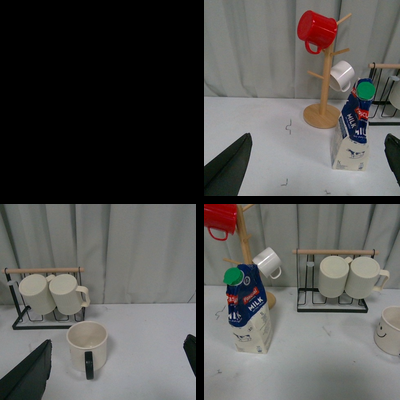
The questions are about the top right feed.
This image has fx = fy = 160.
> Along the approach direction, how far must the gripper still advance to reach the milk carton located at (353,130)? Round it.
16 centimetres or so.
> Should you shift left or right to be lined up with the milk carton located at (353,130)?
Should be right.
